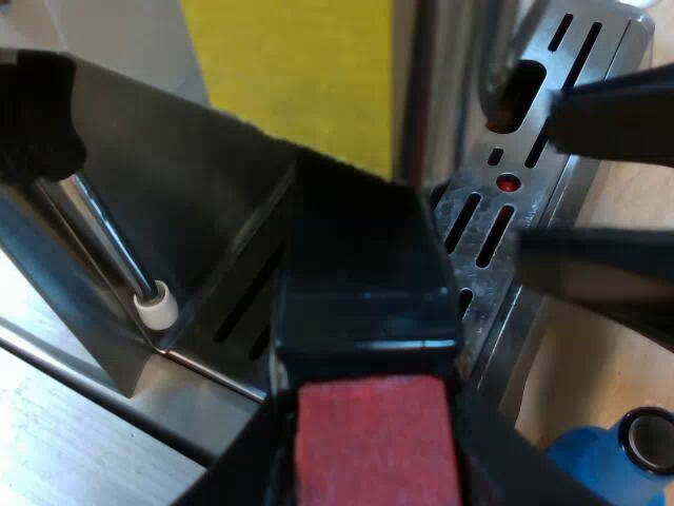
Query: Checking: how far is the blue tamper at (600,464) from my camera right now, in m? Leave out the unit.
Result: 0.235
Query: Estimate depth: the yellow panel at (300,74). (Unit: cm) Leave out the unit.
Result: 7.2
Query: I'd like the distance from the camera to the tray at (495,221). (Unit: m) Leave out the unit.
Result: 0.287
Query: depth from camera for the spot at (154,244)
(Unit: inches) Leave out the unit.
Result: 9.0
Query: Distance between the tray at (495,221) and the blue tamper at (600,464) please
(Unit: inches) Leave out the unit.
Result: 4.3
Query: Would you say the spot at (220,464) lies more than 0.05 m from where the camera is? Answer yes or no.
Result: yes
